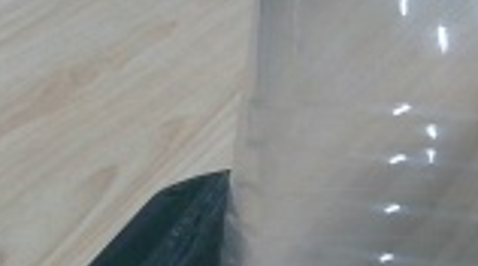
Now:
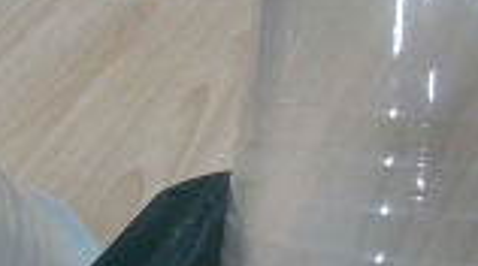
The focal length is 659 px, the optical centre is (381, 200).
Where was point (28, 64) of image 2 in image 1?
out of view
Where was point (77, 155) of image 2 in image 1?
out of view
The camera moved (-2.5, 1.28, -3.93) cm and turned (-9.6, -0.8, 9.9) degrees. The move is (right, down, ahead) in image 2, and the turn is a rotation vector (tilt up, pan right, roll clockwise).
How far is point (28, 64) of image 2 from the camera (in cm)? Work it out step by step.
In image 1: out of view, so can't triangulate
Depth ≈ 30.7 cm
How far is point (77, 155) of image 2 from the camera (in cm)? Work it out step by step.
In image 1: out of view, so can't triangulate
Depth ≈ 26.9 cm
